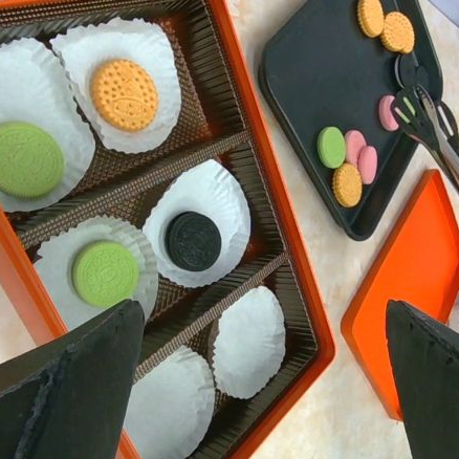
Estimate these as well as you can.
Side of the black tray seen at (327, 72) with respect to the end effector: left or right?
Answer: right
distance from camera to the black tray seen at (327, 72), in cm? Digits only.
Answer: 49.8
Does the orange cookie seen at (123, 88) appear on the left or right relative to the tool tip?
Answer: left
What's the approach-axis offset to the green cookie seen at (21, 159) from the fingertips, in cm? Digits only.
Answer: 12.7
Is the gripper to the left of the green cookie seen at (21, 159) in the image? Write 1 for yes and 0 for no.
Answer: 0
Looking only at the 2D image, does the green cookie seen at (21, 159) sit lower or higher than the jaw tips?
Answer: higher
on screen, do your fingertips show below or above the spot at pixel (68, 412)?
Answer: above
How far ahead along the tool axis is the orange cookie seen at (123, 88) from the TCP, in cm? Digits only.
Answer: 20.0
